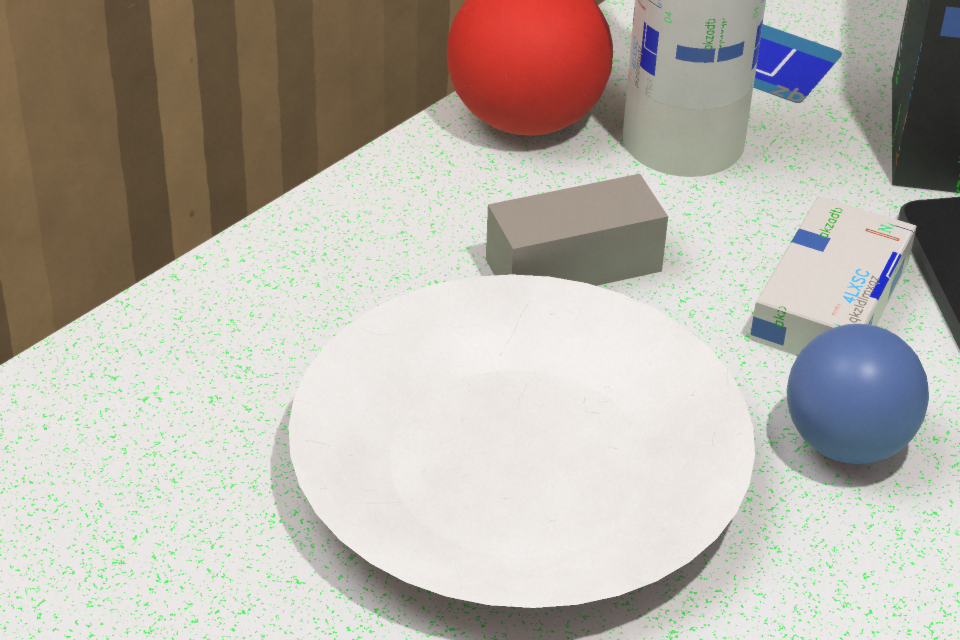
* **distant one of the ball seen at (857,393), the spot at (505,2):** the spot at (505,2)
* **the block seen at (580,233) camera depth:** 88.0 cm
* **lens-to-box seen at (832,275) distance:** 87.7 cm
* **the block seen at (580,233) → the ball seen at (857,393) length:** 15.4 cm
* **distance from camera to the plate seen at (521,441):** 82.4 cm
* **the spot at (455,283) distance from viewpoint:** 86.7 cm
